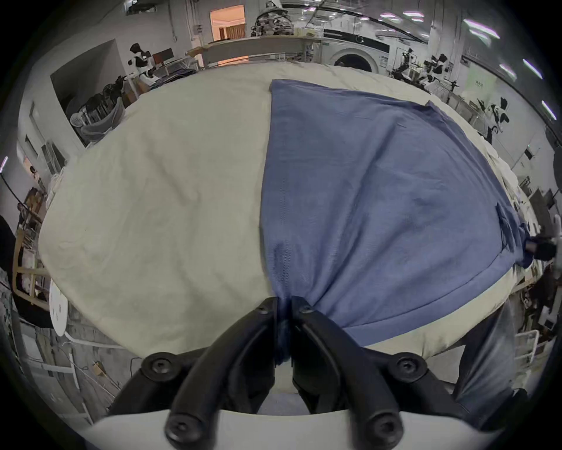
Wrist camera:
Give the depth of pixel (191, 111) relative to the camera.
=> 9.7 inches.
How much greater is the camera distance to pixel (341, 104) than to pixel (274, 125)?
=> 1.6 inches.
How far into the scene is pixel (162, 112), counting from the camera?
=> 10.4 inches.
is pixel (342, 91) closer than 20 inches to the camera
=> Yes.
